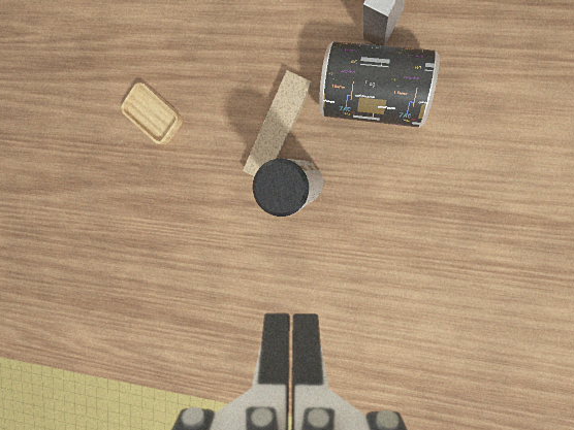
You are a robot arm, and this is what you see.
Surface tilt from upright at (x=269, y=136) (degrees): 90°
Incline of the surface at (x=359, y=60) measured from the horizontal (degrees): 24°
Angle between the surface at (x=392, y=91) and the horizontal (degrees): 17°
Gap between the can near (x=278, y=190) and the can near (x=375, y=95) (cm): 5.2 centimeters
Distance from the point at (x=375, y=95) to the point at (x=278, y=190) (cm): 13.8 centimeters
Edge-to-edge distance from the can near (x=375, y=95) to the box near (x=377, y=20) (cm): 0.9 centimeters
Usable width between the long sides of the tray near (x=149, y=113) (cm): 4.0 centimeters
